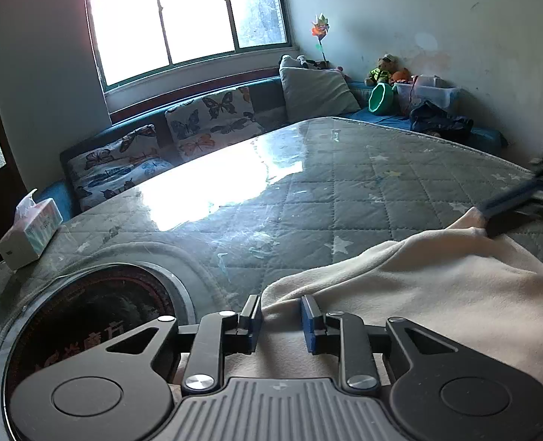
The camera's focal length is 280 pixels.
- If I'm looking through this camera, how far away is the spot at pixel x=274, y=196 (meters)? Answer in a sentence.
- I'd say 0.327 m.
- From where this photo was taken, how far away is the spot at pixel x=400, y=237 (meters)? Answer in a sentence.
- The spot at pixel x=400, y=237 sits about 0.223 m away.
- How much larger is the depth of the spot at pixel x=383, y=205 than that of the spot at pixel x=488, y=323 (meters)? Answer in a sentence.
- My estimate is 0.154 m.
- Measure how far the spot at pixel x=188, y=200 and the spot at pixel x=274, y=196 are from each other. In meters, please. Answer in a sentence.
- I'd say 0.123 m.
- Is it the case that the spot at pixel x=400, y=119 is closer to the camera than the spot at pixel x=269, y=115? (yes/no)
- Yes.
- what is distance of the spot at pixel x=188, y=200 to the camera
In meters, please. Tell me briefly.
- Somewhere near 0.364 m.
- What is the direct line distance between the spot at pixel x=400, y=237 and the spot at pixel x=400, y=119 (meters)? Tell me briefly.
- Roughly 1.695 m in a straight line.
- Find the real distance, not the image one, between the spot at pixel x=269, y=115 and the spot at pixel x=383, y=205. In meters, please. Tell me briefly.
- Estimated: 1.834 m.
